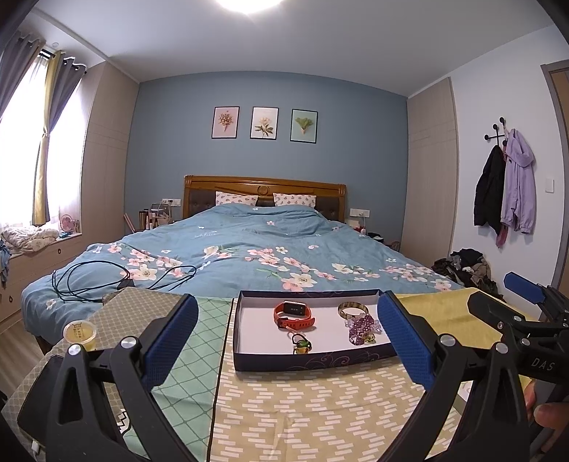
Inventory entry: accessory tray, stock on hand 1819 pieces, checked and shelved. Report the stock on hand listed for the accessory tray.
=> The stock on hand is 1819 pieces.
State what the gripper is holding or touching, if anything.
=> The gripper isn't holding anything; its fingers are open.
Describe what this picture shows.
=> A bedroom with a large floral-covered bed, clothes hanging on the right, and a tray of small accessories on a patterned surface in front of the open gripper.
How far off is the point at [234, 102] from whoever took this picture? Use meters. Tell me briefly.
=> 2.27 meters.
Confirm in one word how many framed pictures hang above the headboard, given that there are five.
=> Three
